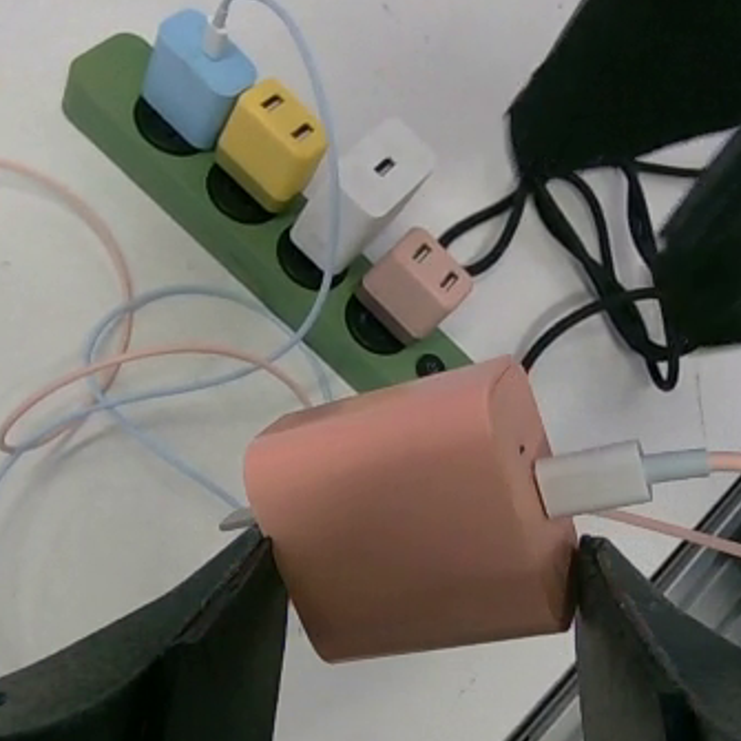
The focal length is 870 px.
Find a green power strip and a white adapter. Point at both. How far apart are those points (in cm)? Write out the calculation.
Green power strip: at (105, 76), depth ≈ 39.6 cm
White adapter: at (390, 164), depth ≈ 38.7 cm
Difference in the image plane ≈ 14.0 cm
Depth difference = 39.6 - 38.7 = 0.9 cm
Distance = sqrt(difference in the image plane^2 + depth difference^2) = sqrt(14.0^2 + 0.9^2) = 14.0 cm
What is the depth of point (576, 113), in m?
0.157
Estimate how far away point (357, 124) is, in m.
0.497
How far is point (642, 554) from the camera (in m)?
0.512
